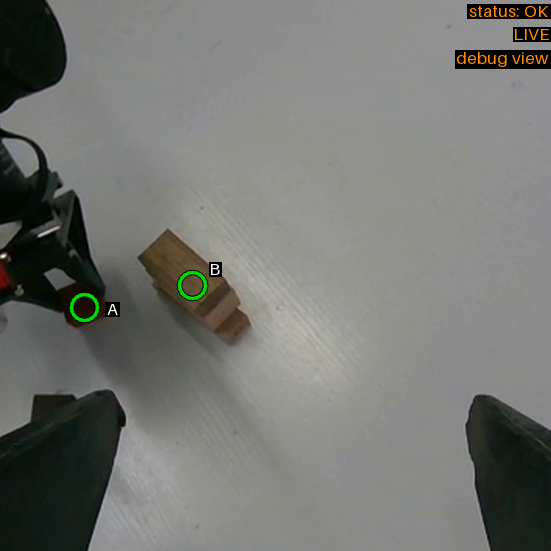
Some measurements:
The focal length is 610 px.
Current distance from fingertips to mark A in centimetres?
About 35.1 centimeters

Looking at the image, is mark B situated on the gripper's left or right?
Left

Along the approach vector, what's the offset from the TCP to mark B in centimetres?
About 20.2 centimeters

